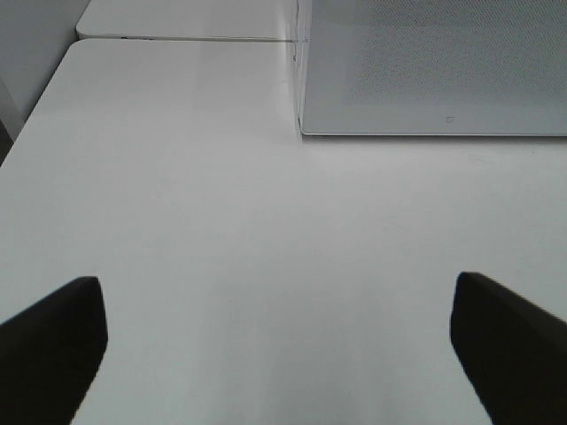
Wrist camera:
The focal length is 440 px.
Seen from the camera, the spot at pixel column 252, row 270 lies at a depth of 412 mm.
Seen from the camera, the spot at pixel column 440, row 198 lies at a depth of 470 mm.
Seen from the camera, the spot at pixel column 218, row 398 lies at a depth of 338 mm.
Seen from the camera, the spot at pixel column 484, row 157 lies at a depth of 512 mm.
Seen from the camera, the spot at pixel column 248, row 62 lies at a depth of 641 mm.
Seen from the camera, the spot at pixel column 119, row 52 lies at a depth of 654 mm.
